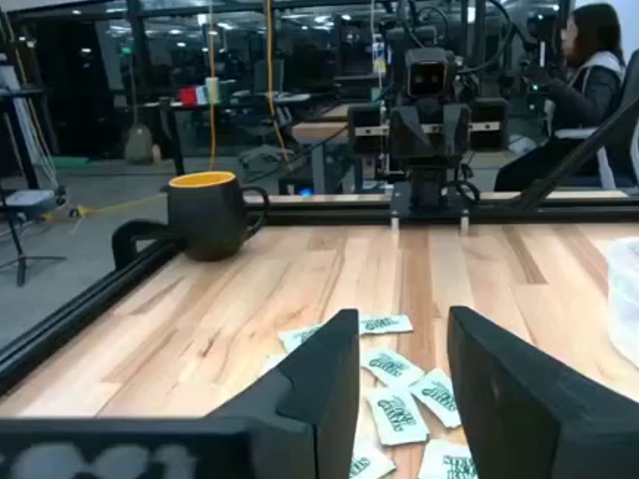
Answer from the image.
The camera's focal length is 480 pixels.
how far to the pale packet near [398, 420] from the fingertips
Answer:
25.7 cm
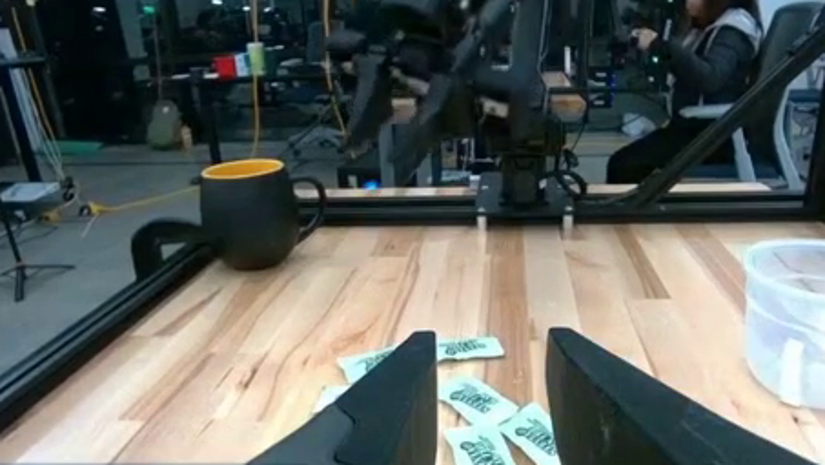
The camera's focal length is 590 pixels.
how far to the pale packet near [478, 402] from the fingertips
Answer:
30.6 cm
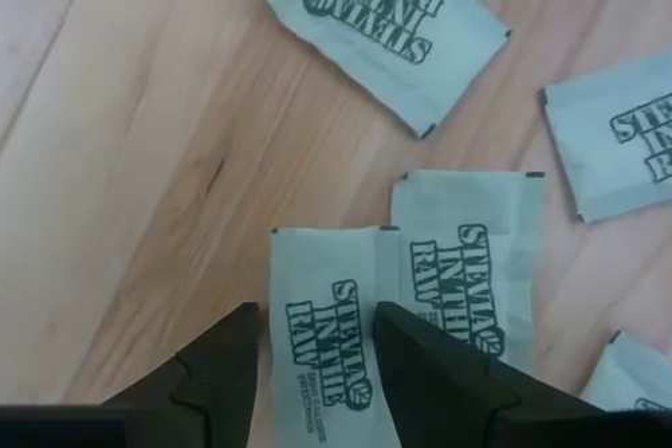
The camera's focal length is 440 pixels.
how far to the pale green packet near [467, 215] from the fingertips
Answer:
4.5 cm
